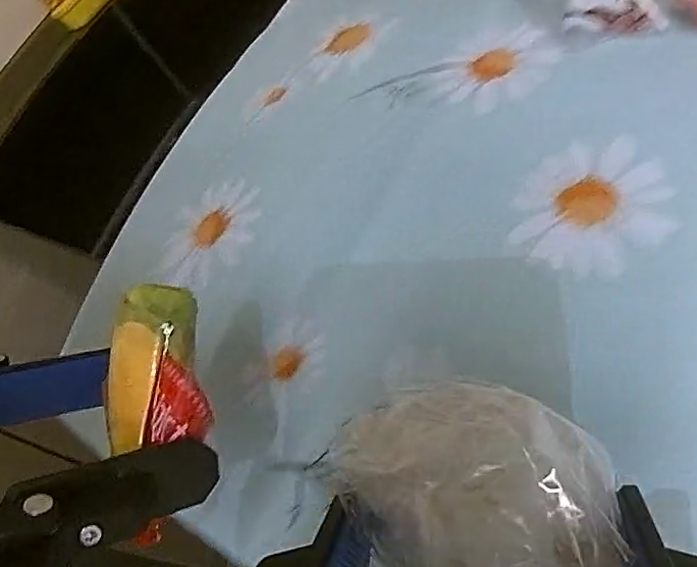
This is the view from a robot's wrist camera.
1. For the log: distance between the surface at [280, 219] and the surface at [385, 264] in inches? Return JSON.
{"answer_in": 2.7}
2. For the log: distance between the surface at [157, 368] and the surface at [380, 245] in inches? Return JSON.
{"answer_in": 4.5}
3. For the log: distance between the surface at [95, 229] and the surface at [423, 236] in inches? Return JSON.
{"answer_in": 24.2}
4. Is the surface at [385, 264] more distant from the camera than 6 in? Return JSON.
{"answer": true}
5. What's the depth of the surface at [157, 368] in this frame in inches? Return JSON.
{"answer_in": 6.4}
